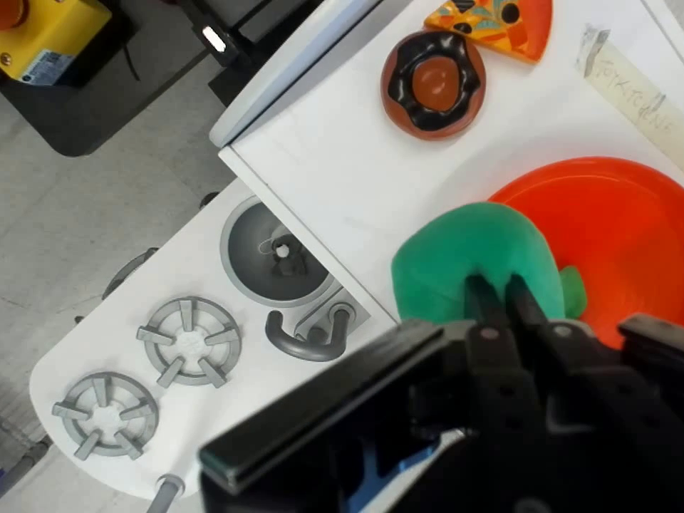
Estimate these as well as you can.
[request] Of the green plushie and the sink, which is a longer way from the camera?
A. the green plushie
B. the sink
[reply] B
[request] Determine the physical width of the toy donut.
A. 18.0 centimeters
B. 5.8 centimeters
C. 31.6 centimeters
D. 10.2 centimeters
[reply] B
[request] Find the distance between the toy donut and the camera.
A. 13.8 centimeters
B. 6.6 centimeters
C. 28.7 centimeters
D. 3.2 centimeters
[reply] C
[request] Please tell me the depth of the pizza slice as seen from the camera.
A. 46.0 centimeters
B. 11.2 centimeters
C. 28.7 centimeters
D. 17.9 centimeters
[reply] C
